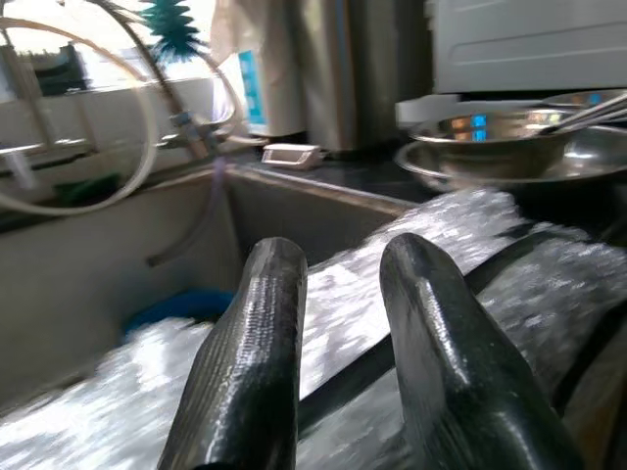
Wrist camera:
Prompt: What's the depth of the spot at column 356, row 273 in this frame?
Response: Approximately 181mm

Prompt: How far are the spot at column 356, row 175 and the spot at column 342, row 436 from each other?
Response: Approximately 324mm

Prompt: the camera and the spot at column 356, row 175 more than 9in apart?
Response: Yes

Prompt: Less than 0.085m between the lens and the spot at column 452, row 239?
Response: No

